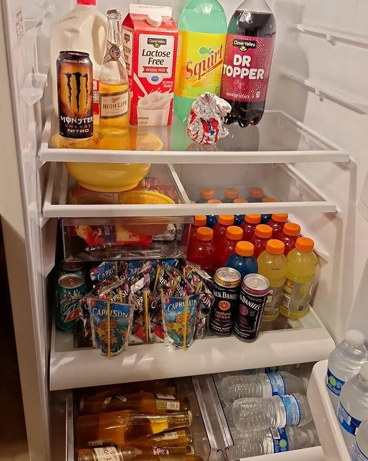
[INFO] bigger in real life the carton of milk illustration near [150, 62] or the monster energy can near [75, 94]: the carton of milk illustration
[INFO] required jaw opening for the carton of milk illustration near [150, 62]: 0.10 metres
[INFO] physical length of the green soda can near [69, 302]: 0.12 metres
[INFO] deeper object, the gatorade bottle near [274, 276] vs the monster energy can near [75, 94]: the gatorade bottle
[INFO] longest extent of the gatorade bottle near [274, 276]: 0.18 metres
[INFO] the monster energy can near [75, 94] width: 0.06 metres
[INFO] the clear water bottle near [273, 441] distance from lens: 1.39 metres
